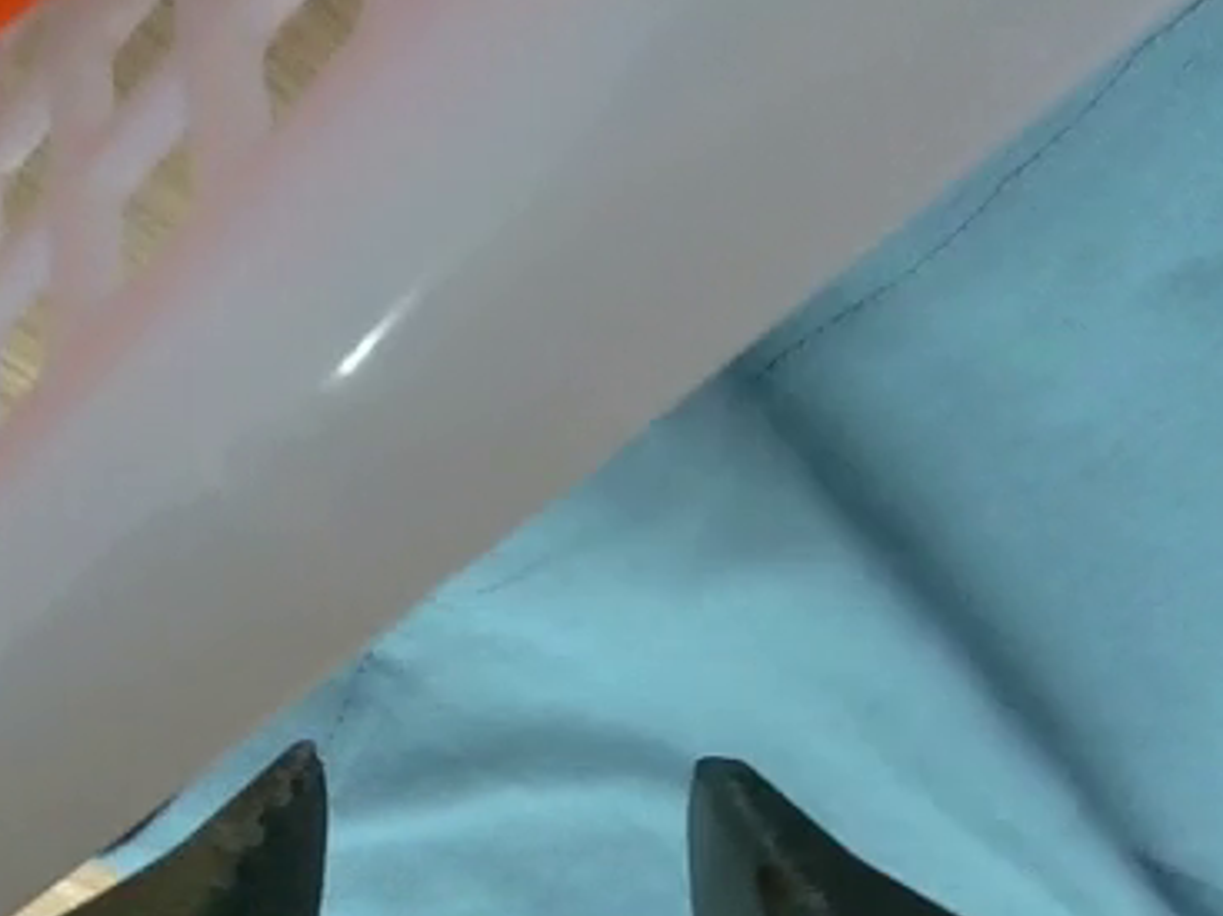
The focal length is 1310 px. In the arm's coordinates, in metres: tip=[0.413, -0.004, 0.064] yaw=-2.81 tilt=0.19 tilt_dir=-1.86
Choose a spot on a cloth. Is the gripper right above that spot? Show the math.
Cloth: pixel (1131, 554)
Going straight down, the gripper lands at: (479, 512)
Error right in the image ≈ 0.101 m
Error up in the image ≈ -0.014 m
Image right, in the arm's axes = (cos(yaw), sin(yaw)) = (cos(-2.81), sin(-2.81)) = (-0.946, -0.326)
Image up, in the arm's axes = (-sin(yaw), cos(yaw)) = (0.326, -0.946)
Move = error right · image right + error up · image up = 0.101 · (-0.946, -0.326) + (-0.014) · (0.326, -0.946) = (-0.100, -0.020) m
Goal = tip + move = (0.413, -0.004) + (-0.100, -0.020) = (0.313, -0.024) m
Distance to move = √((-0.100)² + (-0.020)²) = 0.102 m
Lined up (within 0.02 m)? 0.102 ≥ 0.02, so no
